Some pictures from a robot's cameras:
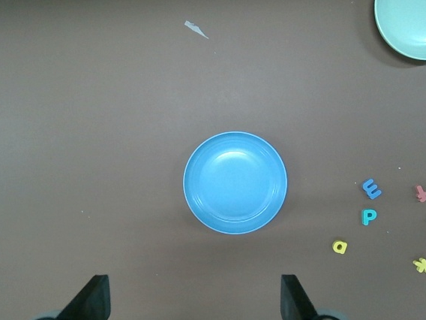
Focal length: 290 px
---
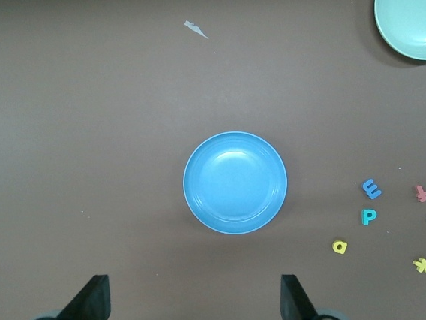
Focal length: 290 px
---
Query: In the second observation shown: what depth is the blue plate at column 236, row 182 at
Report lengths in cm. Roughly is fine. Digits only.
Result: 57
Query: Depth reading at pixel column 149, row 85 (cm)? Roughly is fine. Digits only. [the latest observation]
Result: 58
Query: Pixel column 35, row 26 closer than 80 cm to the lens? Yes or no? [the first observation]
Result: yes
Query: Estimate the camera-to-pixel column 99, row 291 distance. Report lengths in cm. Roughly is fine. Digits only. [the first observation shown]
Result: 13
